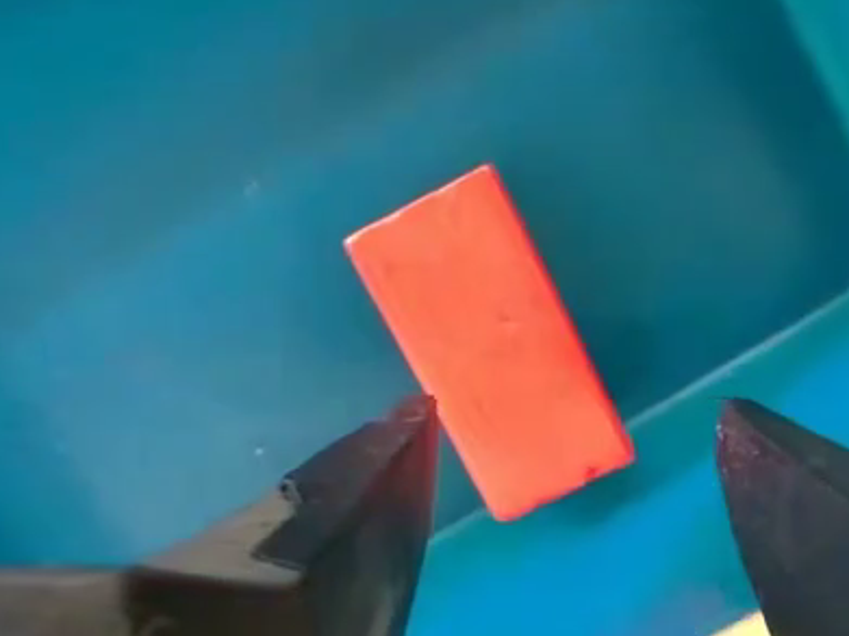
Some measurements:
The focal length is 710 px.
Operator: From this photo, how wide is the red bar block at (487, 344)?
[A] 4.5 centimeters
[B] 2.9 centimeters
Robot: B
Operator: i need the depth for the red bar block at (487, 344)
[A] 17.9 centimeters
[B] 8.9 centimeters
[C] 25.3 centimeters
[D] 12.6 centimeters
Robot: D
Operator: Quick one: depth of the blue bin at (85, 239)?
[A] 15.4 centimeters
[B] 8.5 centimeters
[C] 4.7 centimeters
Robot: A
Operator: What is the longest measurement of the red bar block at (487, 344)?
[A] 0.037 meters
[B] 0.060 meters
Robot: B
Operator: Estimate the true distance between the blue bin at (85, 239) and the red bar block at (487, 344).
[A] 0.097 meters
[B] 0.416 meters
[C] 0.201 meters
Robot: A
